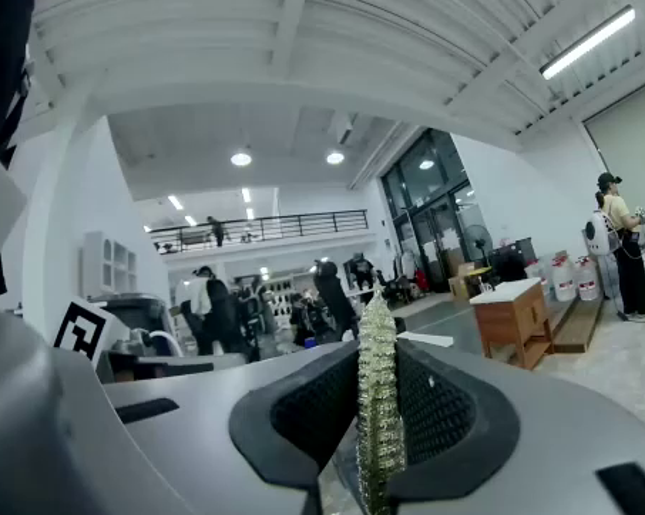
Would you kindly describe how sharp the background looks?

Somewhat soft and blurry.

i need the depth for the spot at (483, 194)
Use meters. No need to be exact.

3.3 m

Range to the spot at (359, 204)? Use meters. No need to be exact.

6.9 m

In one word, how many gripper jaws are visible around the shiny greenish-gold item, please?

Two

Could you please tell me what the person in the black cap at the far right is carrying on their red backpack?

The backpack worn by the person at the far right is actually white, not red.

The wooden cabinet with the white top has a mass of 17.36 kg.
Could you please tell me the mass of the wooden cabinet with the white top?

The wooden cabinet with the white top has a mass of 17.36 kg.

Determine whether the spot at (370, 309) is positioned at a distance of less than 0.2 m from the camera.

yes

